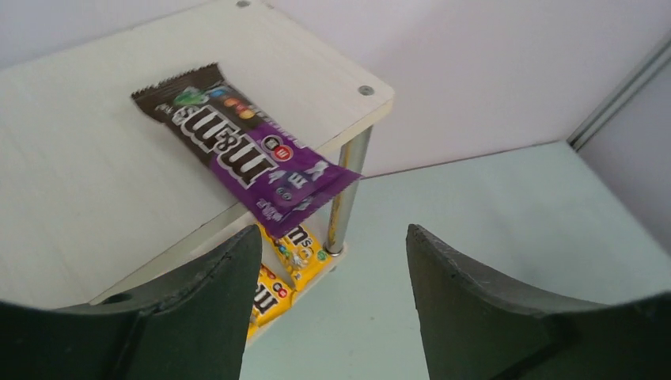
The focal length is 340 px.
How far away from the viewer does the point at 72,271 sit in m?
0.165

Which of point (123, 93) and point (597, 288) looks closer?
point (123, 93)

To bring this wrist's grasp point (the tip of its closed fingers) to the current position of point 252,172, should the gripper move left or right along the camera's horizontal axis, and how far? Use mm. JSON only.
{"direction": "left", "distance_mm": 47}

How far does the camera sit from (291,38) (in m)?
0.297

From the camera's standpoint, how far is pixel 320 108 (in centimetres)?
24.9

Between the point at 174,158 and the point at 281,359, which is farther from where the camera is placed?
the point at 281,359

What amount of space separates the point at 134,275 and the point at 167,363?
0.401 ft

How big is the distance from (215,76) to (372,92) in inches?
4.62

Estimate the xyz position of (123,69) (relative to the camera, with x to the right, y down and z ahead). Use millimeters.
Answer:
(-161, -92, 253)

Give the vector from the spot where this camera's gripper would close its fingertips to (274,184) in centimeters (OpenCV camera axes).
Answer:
(-3.3, -2.2, 4.1)

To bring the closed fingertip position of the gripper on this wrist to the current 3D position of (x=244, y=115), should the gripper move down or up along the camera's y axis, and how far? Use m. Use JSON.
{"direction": "up", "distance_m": 0.066}

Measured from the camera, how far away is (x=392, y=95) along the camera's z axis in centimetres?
26.7

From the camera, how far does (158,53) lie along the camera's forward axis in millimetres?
267

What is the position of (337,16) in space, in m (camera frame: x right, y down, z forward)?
(0.000, -0.199, 0.384)

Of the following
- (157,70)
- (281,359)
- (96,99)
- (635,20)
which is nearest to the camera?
(96,99)

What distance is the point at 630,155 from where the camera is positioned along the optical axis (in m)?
0.702

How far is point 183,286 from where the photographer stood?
82 millimetres

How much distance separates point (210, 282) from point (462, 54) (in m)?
0.504

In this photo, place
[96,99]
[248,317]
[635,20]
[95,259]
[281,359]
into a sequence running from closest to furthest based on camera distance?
[248,317] → [95,259] → [96,99] → [281,359] → [635,20]

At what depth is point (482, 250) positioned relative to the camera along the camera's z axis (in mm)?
596

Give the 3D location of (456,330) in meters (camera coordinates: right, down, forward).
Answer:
(0.031, 0.036, 0.087)

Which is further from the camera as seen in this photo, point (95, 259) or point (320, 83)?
point (320, 83)

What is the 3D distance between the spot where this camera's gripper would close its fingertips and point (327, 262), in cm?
33.1

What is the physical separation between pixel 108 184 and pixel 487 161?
2.282 feet

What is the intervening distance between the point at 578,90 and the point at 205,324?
78.5 centimetres

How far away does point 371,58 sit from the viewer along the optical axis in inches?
17.53

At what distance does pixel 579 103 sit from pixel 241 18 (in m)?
0.691
